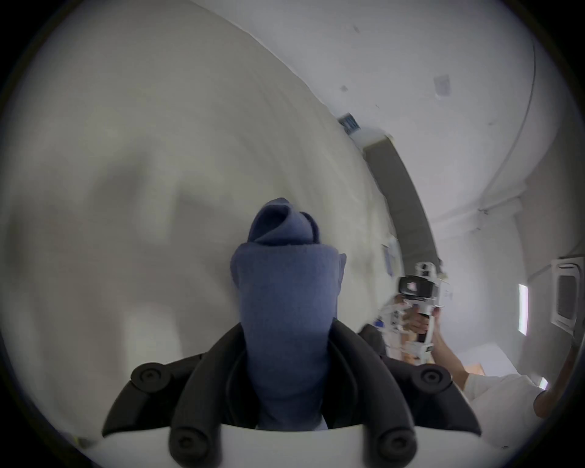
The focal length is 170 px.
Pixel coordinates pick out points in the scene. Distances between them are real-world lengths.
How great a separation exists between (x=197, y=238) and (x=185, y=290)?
0.140 ft

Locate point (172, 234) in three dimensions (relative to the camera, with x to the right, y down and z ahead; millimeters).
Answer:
(-91, 0, 111)

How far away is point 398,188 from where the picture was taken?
114.7cm

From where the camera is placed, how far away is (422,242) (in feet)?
3.20

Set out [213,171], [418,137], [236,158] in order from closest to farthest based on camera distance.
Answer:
[213,171], [236,158], [418,137]

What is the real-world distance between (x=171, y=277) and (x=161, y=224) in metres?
0.04

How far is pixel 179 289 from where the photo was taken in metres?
0.10

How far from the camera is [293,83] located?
46.3cm

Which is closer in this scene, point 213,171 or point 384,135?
point 213,171

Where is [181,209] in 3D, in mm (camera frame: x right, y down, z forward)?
(-90, -20, 121)

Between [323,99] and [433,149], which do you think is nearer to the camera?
[323,99]

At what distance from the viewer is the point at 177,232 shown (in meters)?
0.12

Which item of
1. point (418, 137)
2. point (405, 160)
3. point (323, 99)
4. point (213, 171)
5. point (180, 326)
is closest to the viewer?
point (180, 326)

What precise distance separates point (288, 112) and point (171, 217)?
14.01 inches

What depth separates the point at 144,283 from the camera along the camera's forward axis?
0.09 meters

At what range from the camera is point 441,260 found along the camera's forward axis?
88.2 centimetres

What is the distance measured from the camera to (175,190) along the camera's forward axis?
11.9 cm

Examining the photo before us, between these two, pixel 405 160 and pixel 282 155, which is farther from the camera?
pixel 405 160

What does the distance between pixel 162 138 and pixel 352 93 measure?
120.6 cm

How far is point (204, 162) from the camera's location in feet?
0.48

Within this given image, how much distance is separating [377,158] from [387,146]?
16.0 centimetres

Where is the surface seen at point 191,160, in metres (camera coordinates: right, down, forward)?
(-0.095, -0.070, 0.136)

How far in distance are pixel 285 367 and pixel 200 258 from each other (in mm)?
102
